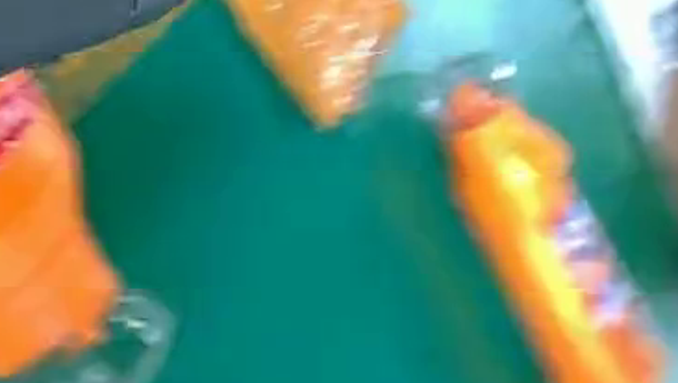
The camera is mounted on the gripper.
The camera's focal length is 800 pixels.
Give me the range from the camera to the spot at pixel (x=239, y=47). 428 mm
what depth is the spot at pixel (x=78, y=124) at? 347 mm
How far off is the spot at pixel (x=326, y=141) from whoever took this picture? 473 mm
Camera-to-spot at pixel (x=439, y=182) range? 562 mm
